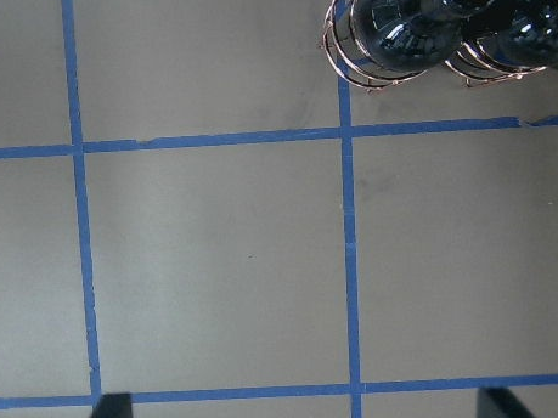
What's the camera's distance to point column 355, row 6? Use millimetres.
Roughly 367 millimetres.
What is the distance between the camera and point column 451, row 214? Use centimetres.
Roughly 51.9 centimetres.
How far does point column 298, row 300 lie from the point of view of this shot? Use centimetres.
Roughly 52.8 centimetres.
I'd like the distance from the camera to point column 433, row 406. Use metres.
Roughly 0.539 metres.
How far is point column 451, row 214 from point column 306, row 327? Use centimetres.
Roughly 16.8 centimetres.
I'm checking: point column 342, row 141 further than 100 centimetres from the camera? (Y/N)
N.
